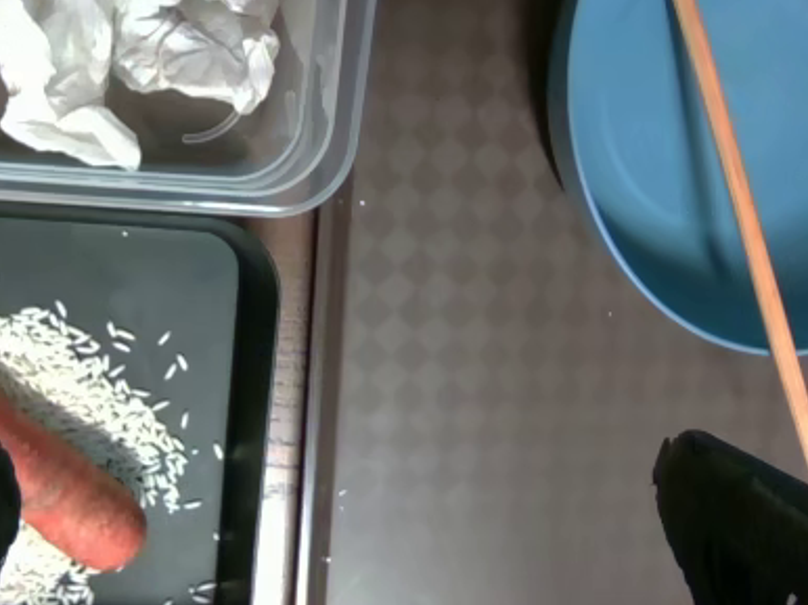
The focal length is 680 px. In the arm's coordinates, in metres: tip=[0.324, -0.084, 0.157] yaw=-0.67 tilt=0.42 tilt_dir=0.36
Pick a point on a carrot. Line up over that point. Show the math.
Carrot: pixel (82, 511)
Going straight down, the gripper lands at: (230, 279)
Gap right in the image ≈ -0.052 m
Gap up in the image ≈ -0.073 m
Image right, in the arm's axes = (cos(yaw), sin(yaw)) = (cos(-0.67), sin(-0.67)) = (0.784, -0.621)
Image up, in the arm's axes = (-sin(yaw), cos(yaw)) = (0.621, 0.784)
Move = gap right * image right + gap up * image up = -0.052 * (0.784, -0.621) + (-0.073) * (0.621, 0.784) = (-0.086, -0.025) m
Target = tip + move = (0.324, -0.084) + (-0.086, -0.025) = (0.238, -0.109) m
Length of the move = sqrt((-0.086)^2 + (-0.025)^2) = 0.090 m
Already lined up (within 0.02 m)? 0.090 >= 0.02, so no
